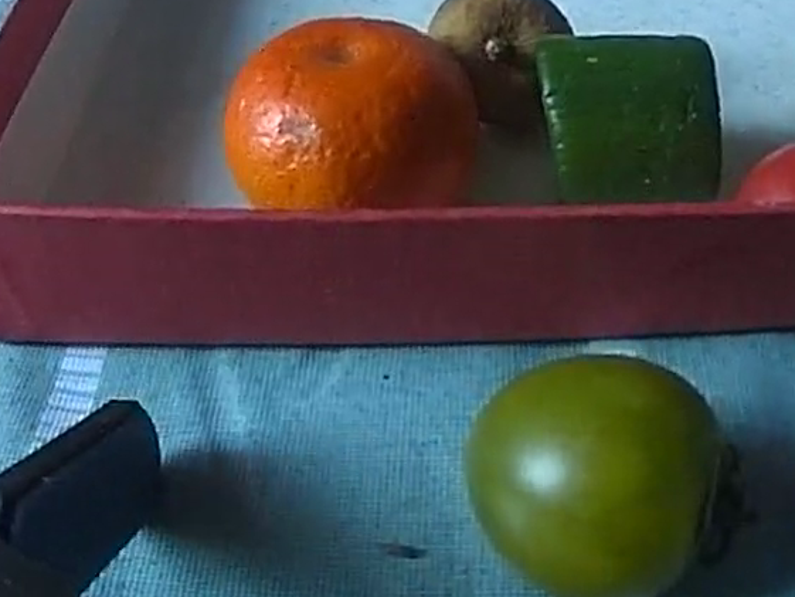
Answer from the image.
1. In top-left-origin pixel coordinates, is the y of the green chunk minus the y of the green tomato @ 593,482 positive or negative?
negative
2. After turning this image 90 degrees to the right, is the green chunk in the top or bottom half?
bottom
